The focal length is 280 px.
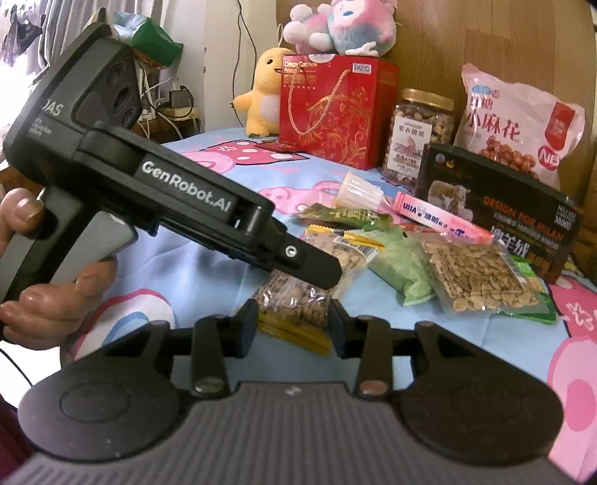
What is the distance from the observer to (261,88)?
52.8 cm

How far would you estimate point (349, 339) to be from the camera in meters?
0.088

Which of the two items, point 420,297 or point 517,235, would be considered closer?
point 420,297

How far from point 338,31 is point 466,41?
9.12 inches

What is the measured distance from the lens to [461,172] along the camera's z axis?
0.241 meters

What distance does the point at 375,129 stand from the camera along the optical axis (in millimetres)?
418

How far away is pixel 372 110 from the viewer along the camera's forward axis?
38.9 centimetres

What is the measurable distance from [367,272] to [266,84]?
47.7cm

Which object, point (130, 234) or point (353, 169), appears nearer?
point (130, 234)

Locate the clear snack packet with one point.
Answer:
(298, 295)

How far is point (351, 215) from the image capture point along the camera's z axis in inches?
9.26

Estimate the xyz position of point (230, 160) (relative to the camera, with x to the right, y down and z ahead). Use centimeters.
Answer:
(-9.9, -12.5, 42.0)

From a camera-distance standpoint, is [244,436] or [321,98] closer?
[244,436]

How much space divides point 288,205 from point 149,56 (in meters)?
0.740

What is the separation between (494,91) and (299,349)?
17.74 inches

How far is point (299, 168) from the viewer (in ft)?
1.310

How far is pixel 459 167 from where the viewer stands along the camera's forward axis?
0.241 m

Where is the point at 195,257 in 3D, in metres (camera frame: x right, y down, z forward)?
(-0.076, 0.014, 0.207)
